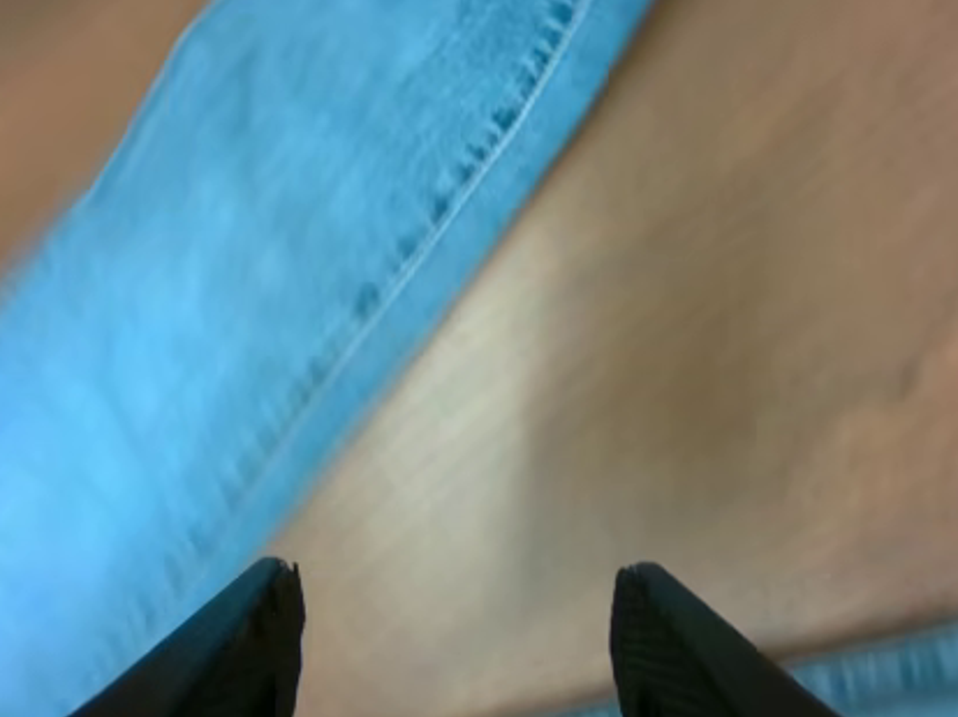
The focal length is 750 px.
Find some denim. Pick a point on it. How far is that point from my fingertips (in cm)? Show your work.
Where the fingertips would meet: at (452, 600), depth ≈ 9.5 cm
Denim: at (47, 493), depth ≈ 36.8 cm
Ahead = object depth - fingertip depth = 36.8 - 9.5 = 27.3 cm
Right of the fingertips ≈ -20.0 cm
Down from the fingertips ≈ 4.8 cm
Total distance = sqrt(ahead^2 + right^2 + down^2) = sqrt(27.3^2 + (-20.0)^2 + 4.8^2) = 34.2 cm
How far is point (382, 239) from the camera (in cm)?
34.7
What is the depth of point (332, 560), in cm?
35.0
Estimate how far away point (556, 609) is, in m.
0.337
